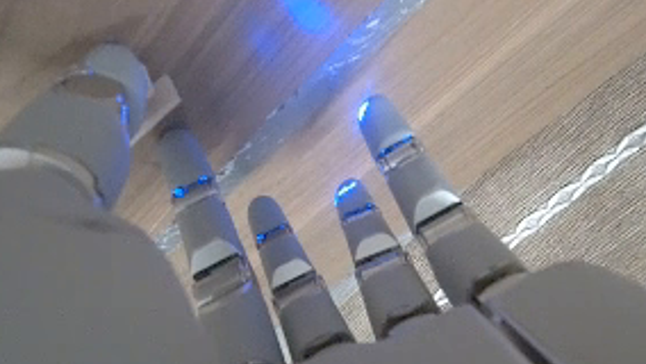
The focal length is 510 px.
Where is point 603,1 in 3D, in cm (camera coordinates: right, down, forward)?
(13.4, -7.8, 25.0)

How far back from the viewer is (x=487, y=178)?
1.325 feet

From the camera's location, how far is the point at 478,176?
386mm

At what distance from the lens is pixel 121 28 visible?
129mm

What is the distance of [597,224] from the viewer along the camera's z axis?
36.6cm

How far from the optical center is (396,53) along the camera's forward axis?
19.9 centimetres

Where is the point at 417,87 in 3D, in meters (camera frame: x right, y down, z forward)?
(0.042, -0.038, 0.230)

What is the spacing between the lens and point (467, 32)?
0.21 m

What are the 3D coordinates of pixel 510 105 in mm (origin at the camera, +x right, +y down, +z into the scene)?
(110, -40, 303)

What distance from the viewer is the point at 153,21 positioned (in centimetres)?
13.2

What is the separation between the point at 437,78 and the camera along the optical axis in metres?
0.23

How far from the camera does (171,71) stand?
0.15 metres
